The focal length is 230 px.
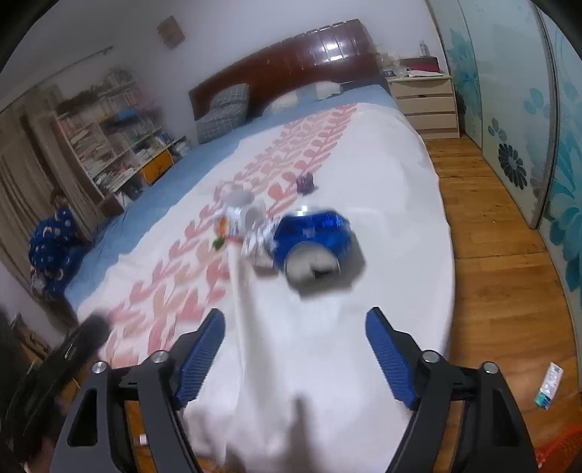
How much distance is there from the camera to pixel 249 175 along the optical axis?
677mm

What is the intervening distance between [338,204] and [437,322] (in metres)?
0.226

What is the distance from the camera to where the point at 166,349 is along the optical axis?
0.666ft

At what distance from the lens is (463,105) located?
1.165 metres

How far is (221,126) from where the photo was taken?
1706mm

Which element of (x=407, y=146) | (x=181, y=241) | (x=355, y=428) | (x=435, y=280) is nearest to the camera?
(x=355, y=428)

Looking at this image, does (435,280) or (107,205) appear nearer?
(435,280)

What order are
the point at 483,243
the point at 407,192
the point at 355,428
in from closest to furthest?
the point at 355,428, the point at 407,192, the point at 483,243

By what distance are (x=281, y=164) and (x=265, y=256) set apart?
0.459 m

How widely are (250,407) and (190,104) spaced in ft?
9.121

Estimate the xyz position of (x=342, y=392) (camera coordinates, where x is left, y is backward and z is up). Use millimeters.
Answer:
(-37, -135, -111)

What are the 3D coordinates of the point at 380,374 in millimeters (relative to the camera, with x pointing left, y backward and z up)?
(-65, -137, -99)

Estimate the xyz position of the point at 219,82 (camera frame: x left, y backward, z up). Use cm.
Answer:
(70.2, -184.3, 152.5)

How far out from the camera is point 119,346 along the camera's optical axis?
0.256 m

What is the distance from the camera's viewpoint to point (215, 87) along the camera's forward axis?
6.163 ft

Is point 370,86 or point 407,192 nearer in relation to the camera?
point 407,192

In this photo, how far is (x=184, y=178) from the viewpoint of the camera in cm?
112.5

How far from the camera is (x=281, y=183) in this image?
0.530 meters

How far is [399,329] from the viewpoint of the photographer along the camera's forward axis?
6.37 inches

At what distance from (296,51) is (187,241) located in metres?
1.869

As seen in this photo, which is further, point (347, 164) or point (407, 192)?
point (347, 164)

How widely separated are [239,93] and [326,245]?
80.20 inches

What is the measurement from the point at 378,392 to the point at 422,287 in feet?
0.352
